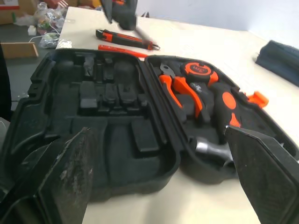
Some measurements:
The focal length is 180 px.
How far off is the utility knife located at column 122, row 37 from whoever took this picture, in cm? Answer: 44.3 centimeters
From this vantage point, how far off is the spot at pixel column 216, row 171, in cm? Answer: 16.9 centimeters
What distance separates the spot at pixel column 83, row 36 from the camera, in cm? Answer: 43.8 centimeters
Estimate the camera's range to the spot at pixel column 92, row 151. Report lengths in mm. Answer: 89 millimeters
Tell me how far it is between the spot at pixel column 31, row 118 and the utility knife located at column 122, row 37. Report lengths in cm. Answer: 32.2 centimeters
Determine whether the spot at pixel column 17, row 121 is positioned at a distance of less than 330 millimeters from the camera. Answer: Yes
